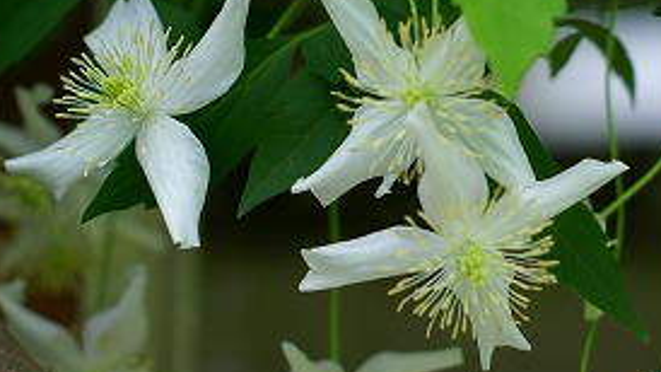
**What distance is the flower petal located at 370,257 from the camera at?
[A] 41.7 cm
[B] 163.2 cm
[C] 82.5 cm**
A

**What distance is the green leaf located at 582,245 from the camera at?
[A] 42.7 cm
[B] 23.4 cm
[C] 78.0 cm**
A

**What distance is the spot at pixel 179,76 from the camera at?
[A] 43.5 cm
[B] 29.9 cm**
A

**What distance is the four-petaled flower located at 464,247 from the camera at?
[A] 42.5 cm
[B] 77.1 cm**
A

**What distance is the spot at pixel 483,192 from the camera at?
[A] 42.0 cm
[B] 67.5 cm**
A

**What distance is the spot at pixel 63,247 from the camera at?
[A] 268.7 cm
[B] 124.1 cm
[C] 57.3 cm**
C

